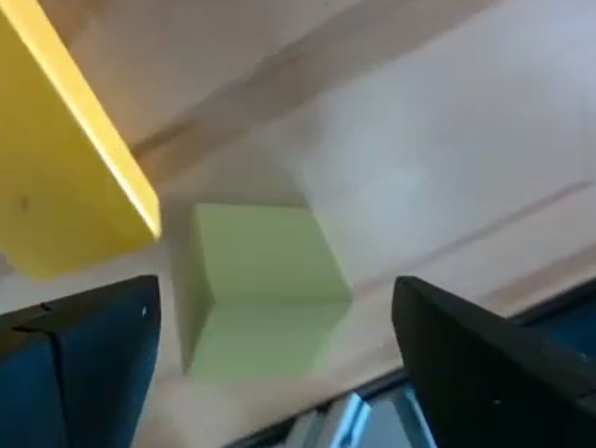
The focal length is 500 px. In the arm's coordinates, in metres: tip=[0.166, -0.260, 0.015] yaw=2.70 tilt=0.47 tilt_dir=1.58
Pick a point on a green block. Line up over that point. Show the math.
Green block: pixel (256, 290)
Where the gripper would land: (280, 302)
Gap right in the picture ~ -0.008 m
Gap up in the picture ~ 0.014 m
Picture right, in the arm's axes = (cos(yaw), sin(yaw)) = (cos(2.70), sin(2.70)) = (-0.904, 0.427)
Picture up, in the arm's axes = (-sin(yaw), cos(yaw)) = (-0.427, -0.904)
Move = gap right * picture right + gap up * picture up = -0.008 * (-0.904, 0.427) + 0.014 * (-0.427, -0.904) = (0.001, -0.016) m
New position = tip + move = (0.166, -0.260) + (0.001, -0.016) = (0.167, -0.276) m
Distance to move = sqrt(0.001**2 + (-0.016)**2) = 0.016 m
Lined up already (within 0.02 m)? 0.016 < 0.02, so yes
